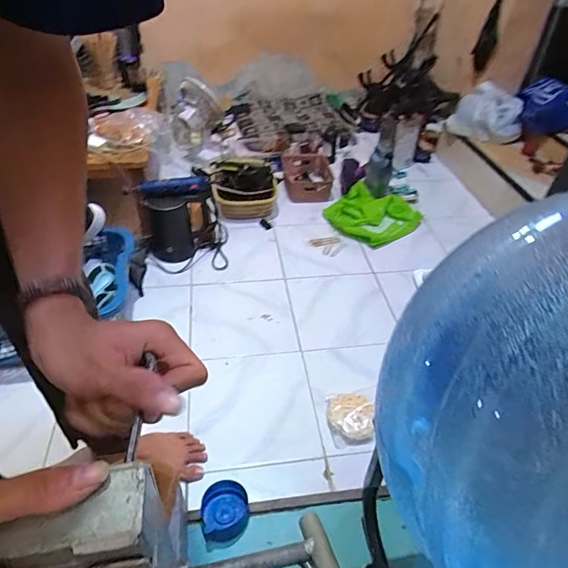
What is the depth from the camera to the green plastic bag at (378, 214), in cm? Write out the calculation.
Opposite edges: (336, 200), (410, 233)
Physical span parallel to the image plane: about 31.3 cm
Span in the image = sqrt((410 - 336)^2 + (233 - 200)^2) = 81 px
Focal length: about 420 px
Distance from the camera = focal length * physical span / span in the image = 420 * 31.3 / 81 = 162.3 cm
